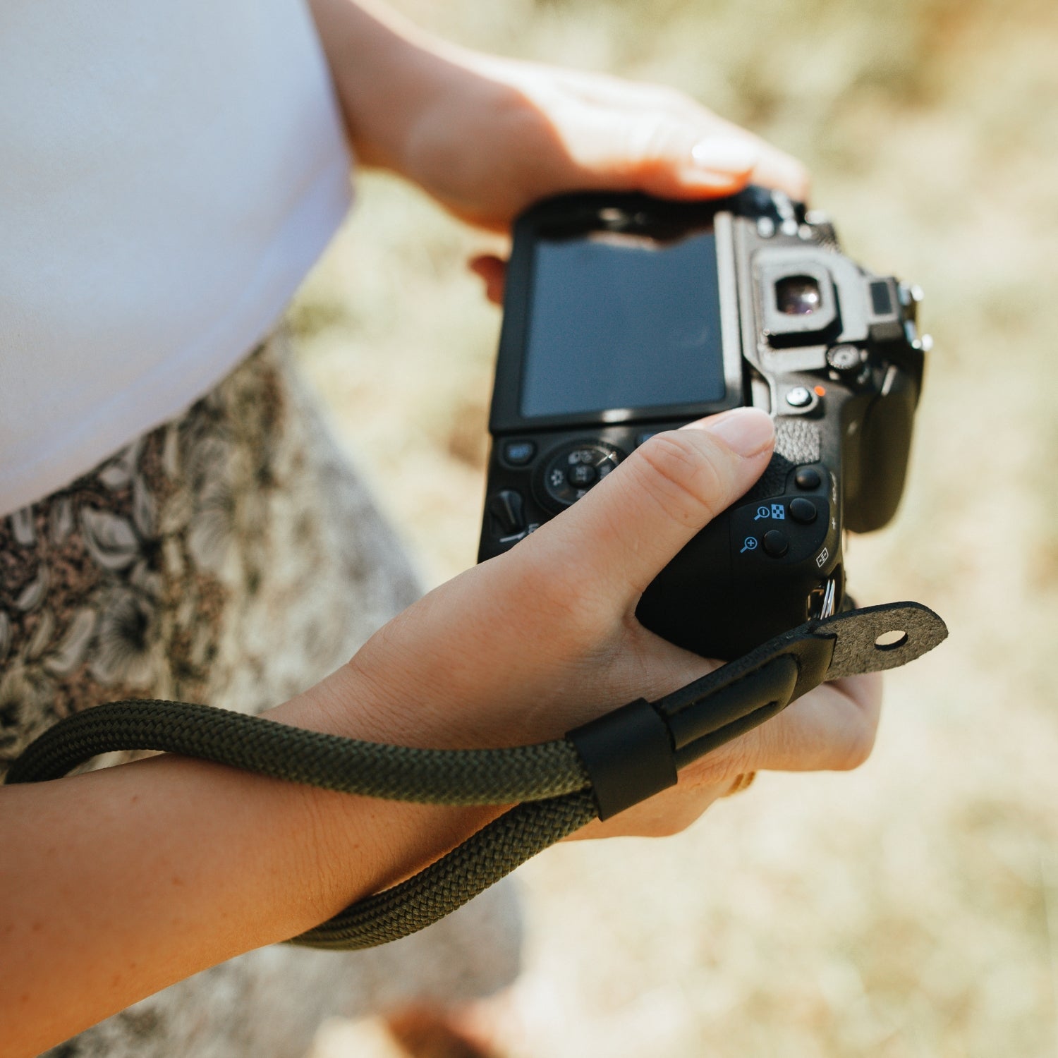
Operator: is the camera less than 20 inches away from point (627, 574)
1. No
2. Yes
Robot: 2
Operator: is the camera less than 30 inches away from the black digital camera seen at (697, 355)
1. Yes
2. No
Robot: 1
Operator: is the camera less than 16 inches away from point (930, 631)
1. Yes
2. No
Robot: 1
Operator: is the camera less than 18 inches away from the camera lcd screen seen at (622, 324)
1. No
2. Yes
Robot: 2
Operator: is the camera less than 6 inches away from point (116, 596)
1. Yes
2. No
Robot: 2
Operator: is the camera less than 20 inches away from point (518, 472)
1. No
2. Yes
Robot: 2
